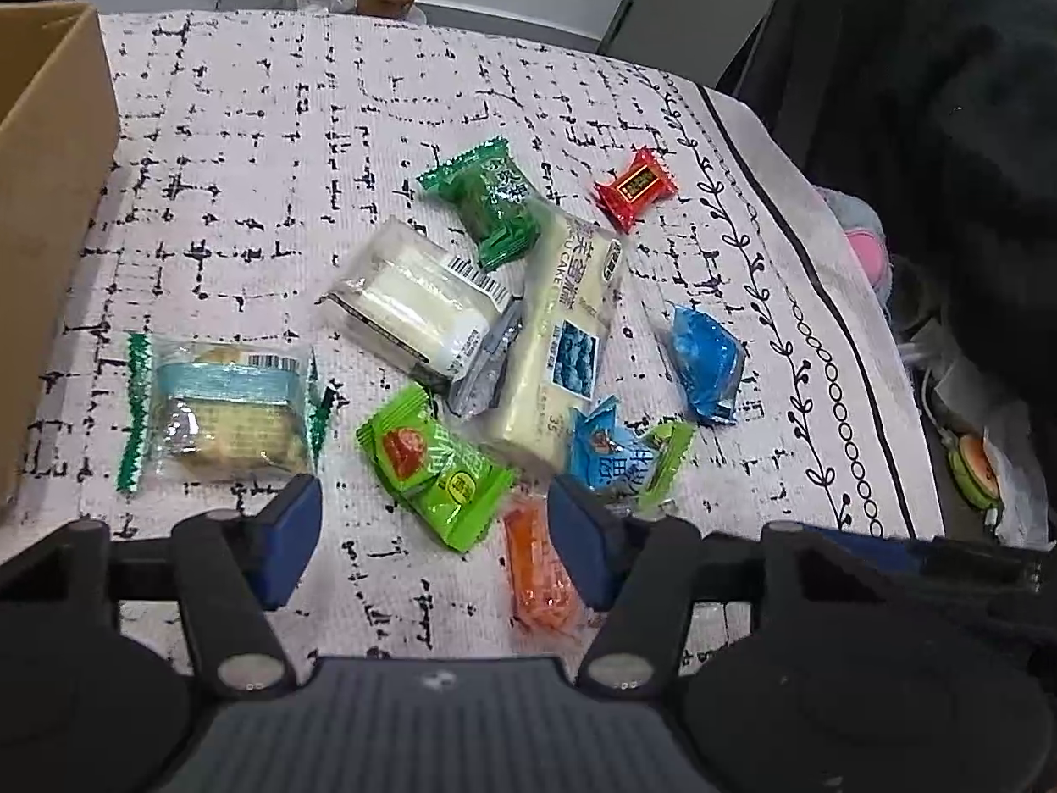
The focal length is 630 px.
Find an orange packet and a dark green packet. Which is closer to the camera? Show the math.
Orange packet: pixel (536, 577), depth ≈ 21.4 cm
Dark green packet: pixel (496, 196), depth ≈ 29.7 cm
Comparison: 21.4 < 29.7
Answer: orange packet
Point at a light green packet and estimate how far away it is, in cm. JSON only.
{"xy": [437, 463], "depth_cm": 22.2}
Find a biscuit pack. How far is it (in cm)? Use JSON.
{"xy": [225, 416], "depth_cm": 21.5}
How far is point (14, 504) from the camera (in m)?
0.19
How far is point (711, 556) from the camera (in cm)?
8.7
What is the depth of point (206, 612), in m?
0.07
